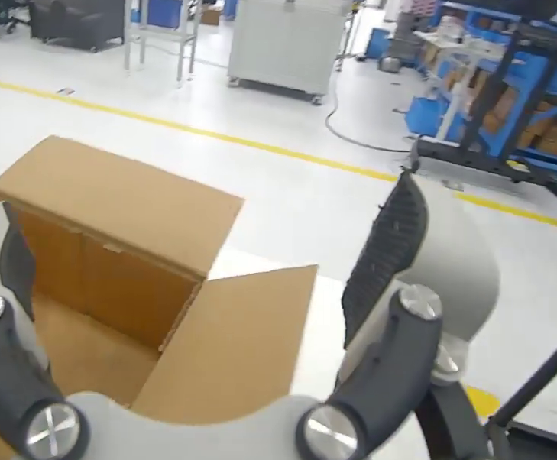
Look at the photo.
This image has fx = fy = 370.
The range from the camera to the box @ <74, 301> is 46cm.
The range from the camera to the spot at <542, 155> is 286cm.
The distance from the spot at <72, 115> to the box @ <74, 301> is 238cm.
Judging by eye, the spot at <155, 54> is 383cm from the camera.
The distance separating the spot at <370, 150> and the spot at <157, 289> is roughly 260cm.
Comparing the spot at <157, 289> with the spot at <365, 102>, the nearer to the camera is the spot at <157, 289>.
The scene depth at the spot at <370, 150> is 278cm.
